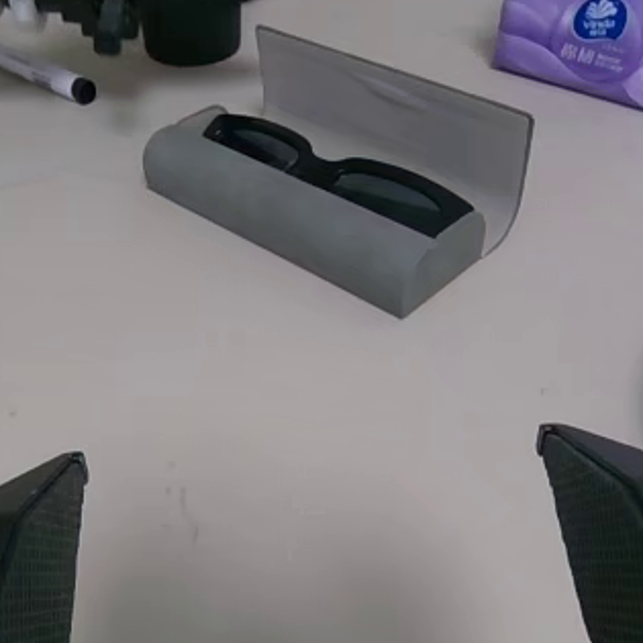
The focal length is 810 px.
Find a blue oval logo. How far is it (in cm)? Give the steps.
Pixel: (601, 19)
Endpoints: (574, 17), (625, 17)
Span in the image = 625 − 574 = 51 px
Actual span ≈ 2.5 cm
Distance = focal length × actual span ÷ span in the image = 810 × 2.5 ÷ 51 = 39.7 cm
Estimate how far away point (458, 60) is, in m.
0.487
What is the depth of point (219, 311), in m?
0.329
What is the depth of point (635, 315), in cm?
31.9
